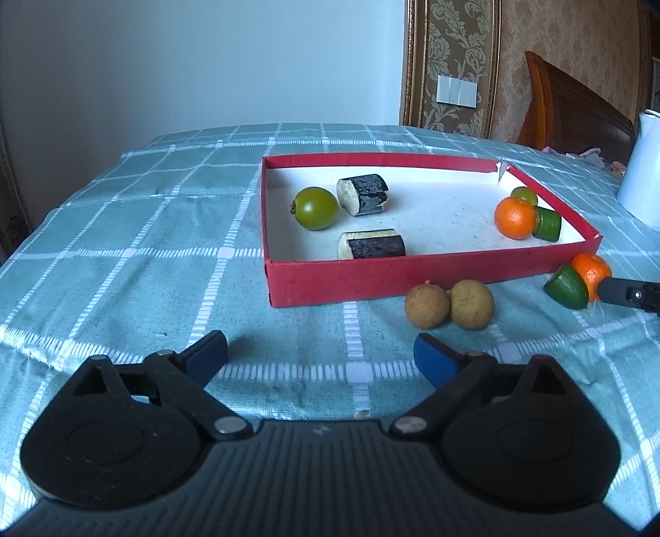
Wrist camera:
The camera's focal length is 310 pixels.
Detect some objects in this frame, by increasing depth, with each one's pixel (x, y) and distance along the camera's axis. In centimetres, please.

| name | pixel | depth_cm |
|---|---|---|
| brown longan fruit | [472, 305] | 15.2 |
| brown longan fruit | [427, 305] | 15.5 |
| green cucumber piece | [566, 287] | 16.7 |
| green round fruit | [314, 208] | 22.3 |
| small orange fruit | [515, 217] | 23.3 |
| green cucumber piece | [548, 227] | 23.5 |
| green round fruit | [525, 193] | 27.4 |
| red and white box | [442, 207] | 28.6 |

